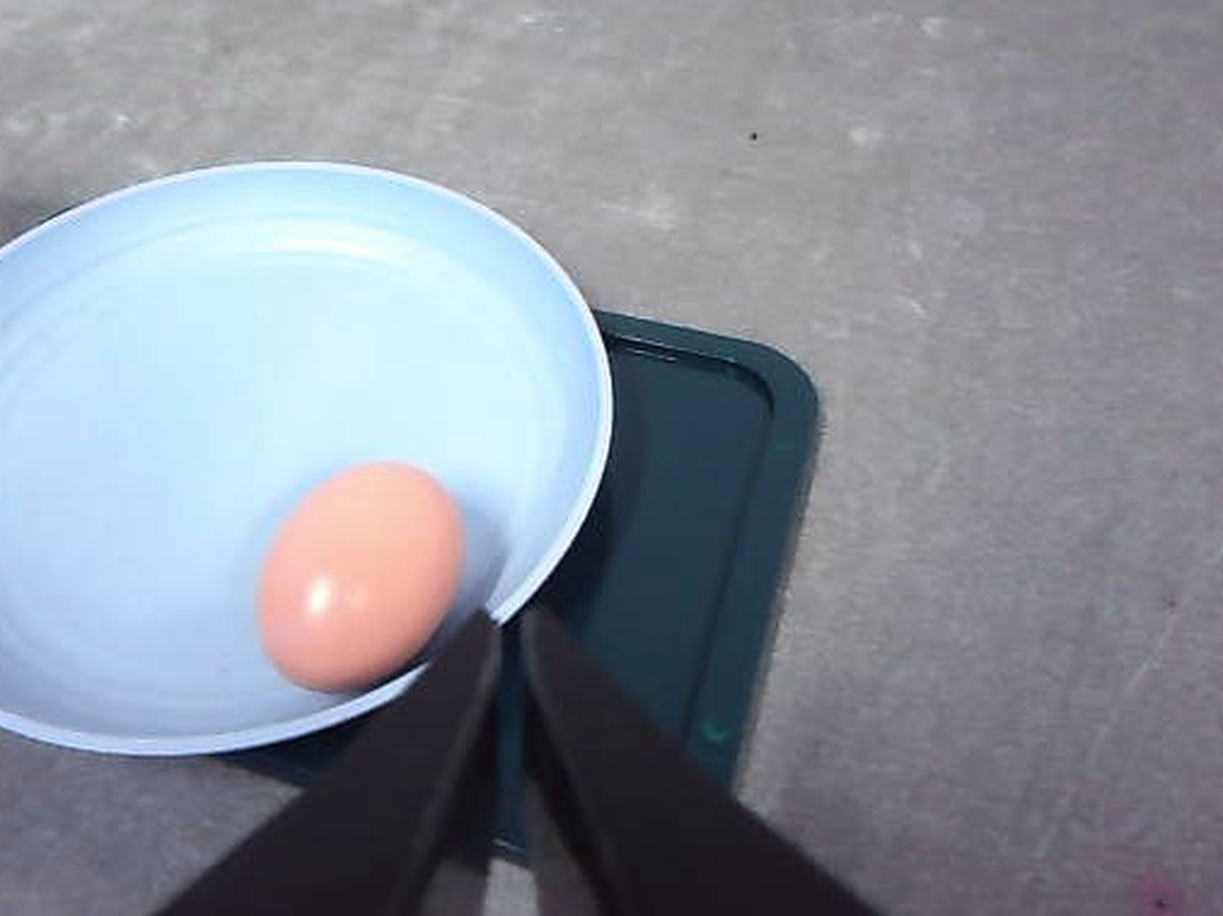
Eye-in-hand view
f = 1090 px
How wide does the hand have to open to take the small pinkish-brown egg at (358, 576)? [centimetres] Round it. Just the number.
4

